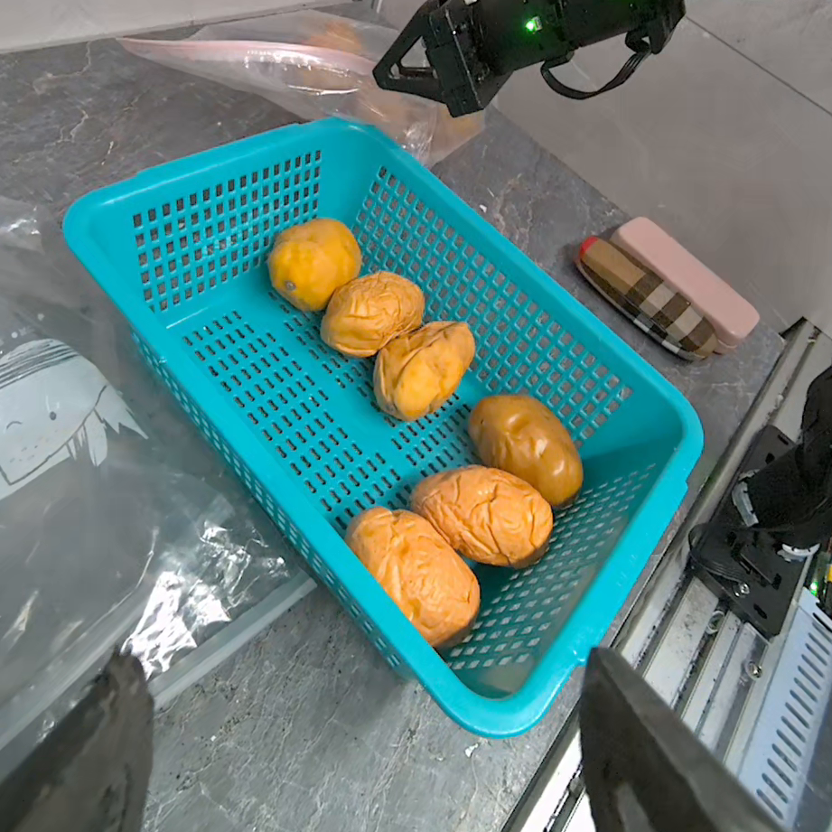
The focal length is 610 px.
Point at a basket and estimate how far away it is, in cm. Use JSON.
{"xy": [172, 236], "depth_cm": 41.1}
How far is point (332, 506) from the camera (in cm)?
39.9
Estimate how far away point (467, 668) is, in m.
0.321
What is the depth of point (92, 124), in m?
0.552
